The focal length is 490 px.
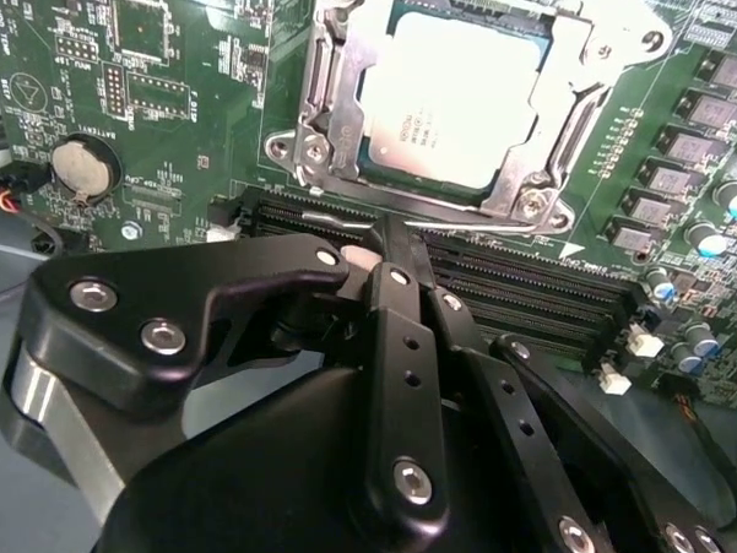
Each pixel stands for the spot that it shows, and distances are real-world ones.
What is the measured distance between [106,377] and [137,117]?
12.2 centimetres

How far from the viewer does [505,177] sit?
5.86 inches

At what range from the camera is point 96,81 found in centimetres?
15.3

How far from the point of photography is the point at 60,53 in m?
0.149

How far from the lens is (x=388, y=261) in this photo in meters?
0.125

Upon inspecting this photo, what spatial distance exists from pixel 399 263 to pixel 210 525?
82 mm

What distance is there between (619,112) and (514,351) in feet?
0.263

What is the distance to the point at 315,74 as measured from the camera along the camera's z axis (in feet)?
0.455

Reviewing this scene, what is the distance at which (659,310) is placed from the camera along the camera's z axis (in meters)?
0.163

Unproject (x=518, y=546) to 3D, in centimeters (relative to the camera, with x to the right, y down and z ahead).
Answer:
(2.1, 3.8, 6.8)

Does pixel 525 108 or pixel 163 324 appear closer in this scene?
pixel 163 324

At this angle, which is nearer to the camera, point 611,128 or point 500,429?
point 500,429

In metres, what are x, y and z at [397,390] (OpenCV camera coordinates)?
(0.005, 0.018, 0.078)

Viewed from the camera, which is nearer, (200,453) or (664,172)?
(200,453)

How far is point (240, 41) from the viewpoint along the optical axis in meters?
0.141

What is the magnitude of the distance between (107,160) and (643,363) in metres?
0.200

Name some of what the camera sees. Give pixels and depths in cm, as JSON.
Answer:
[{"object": "metal-framed socket", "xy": [340, 114], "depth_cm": 14.3}, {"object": "green motherboard", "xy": [180, 52], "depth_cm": 14.5}, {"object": "cpu", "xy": [455, 95], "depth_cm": 13.6}]

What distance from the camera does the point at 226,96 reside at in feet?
0.495
